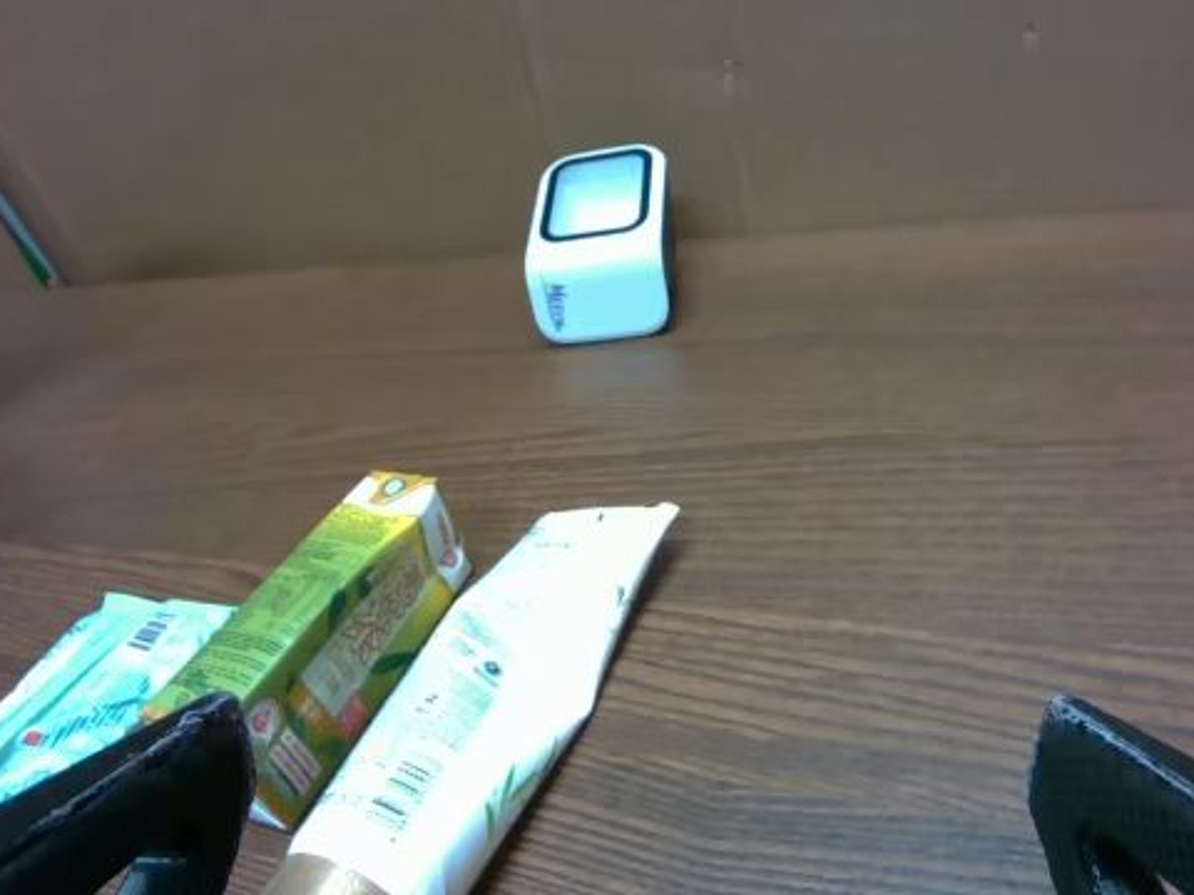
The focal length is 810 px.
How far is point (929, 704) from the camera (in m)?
0.274
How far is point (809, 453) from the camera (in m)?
0.397
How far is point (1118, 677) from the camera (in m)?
0.268
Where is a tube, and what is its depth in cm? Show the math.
Pixel: (486, 709)
Edges: (416, 662), (557, 759)
Span in the image = √((557 − 416)² + (759 − 662)²) = 171 px
Real span ≈ 5.9 cm
Depth = focal length × real span / span in the image = 810 × 5.9 / 171 = 27.9 cm
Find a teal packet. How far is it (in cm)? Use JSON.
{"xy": [65, 712], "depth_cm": 31.8}
